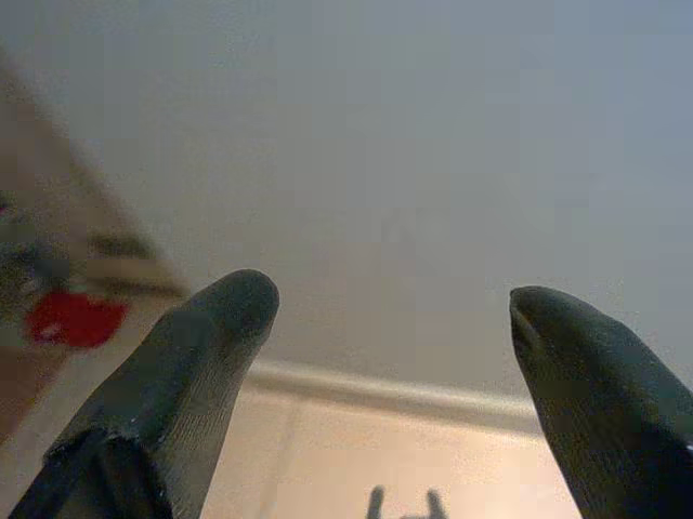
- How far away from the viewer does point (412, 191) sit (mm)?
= 396
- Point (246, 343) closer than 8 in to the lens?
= Yes.
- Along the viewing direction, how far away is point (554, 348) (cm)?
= 8.2
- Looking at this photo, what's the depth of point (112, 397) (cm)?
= 6.0
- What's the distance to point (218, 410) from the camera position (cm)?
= 7.7
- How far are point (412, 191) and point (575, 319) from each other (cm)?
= 32.4
